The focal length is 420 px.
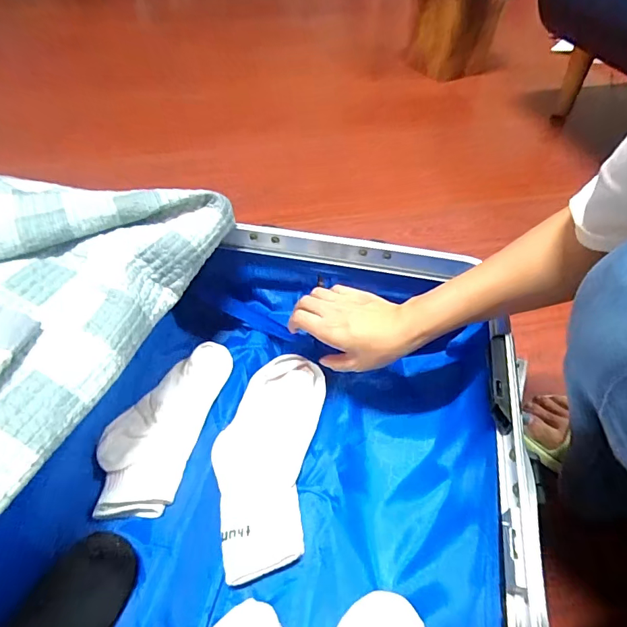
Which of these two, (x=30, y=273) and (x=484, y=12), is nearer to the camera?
(x=30, y=273)

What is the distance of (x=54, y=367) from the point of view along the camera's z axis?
372 mm

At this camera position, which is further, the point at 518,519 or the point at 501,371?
the point at 501,371

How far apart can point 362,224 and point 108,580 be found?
66.0cm

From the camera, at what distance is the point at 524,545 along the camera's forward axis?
0.980 ft

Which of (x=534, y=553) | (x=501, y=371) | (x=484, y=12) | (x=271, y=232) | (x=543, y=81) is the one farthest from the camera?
(x=543, y=81)

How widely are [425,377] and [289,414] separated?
175mm

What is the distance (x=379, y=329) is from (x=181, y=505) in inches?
10.95

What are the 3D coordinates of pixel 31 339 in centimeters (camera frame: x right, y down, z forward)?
(-25.2, 2.3, 37.8)

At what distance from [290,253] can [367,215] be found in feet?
1.077

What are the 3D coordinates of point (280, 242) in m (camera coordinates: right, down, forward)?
(-0.042, -0.089, 0.531)

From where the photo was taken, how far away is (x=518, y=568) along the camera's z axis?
290 millimetres

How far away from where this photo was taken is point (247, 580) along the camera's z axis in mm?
400

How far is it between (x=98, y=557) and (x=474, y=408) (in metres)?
0.403

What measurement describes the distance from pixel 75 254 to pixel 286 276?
24.5 cm

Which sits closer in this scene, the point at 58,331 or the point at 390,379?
the point at 58,331

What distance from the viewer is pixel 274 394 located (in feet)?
1.739

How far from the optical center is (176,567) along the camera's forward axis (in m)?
0.403

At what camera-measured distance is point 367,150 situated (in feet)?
2.961

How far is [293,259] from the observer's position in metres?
0.545

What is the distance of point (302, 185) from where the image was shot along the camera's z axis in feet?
2.901

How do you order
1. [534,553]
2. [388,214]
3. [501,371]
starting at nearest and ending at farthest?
[534,553], [501,371], [388,214]

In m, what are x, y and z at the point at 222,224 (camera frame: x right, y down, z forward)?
(-0.107, -0.105, 0.500)
